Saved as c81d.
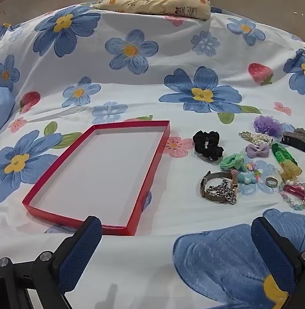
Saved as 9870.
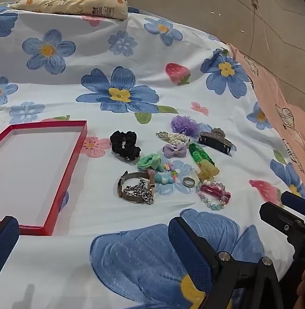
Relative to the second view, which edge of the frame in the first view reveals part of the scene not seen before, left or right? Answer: Left
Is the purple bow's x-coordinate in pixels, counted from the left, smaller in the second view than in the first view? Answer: Yes
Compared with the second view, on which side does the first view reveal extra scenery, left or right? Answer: Left
